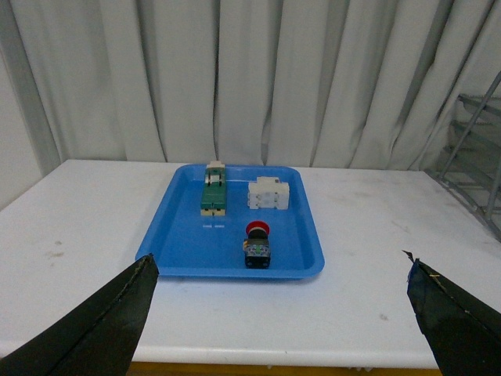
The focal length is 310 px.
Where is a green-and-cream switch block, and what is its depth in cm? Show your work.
Location: (213, 194)
Opposite edges: (203, 188), (225, 188)
Size in pixels = 225 - 203 = 22 px
Real size ≈ 4.2 cm
Depth = focal length × real size / size in pixels = 310 × 4.2 / 22 = 59.2 cm
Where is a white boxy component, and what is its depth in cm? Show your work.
Location: (268, 193)
Opposite edges: (248, 192), (289, 193)
Size in pixels = √((289 - 248)² + (193 - 192)²) = 41 px
Real size ≈ 7.5 cm
Depth = focal length × real size / size in pixels = 310 × 7.5 / 41 = 56.7 cm
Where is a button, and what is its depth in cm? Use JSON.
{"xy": [258, 244], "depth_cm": 45.6}
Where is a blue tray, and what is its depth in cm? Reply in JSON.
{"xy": [187, 243], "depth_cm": 50.3}
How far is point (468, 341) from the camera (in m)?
0.076
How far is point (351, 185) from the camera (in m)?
0.687
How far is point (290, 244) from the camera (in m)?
0.510
